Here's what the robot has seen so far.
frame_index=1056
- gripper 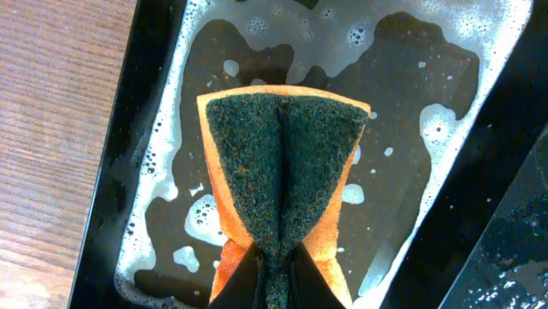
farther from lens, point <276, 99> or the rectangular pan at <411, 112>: rectangular pan at <411, 112>
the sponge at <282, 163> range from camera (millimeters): 89
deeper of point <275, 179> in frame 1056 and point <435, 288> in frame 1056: point <435, 288> in frame 1056
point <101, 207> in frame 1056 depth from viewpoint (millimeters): 132
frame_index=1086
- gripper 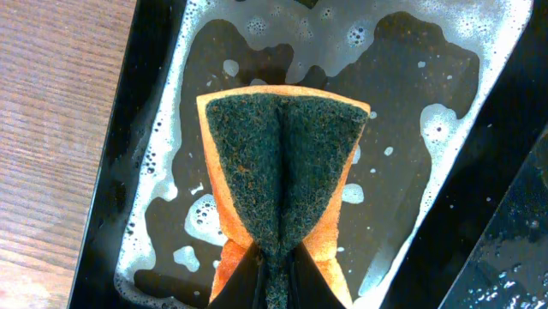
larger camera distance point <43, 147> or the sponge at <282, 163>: point <43, 147>
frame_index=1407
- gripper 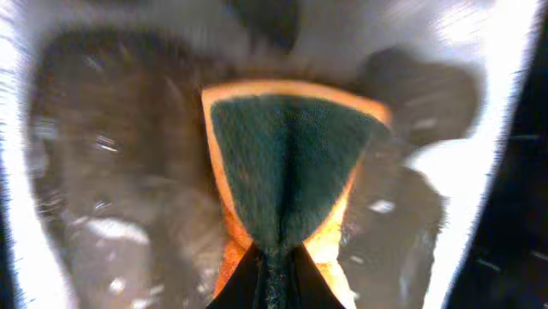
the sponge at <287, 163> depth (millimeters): 83
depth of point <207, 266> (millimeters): 106
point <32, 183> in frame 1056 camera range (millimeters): 165
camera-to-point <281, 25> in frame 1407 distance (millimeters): 83
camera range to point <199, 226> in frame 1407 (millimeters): 100
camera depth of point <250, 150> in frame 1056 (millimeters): 82
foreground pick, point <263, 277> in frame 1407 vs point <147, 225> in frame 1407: point <263, 277> in frame 1407
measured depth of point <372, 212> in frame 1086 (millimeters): 171
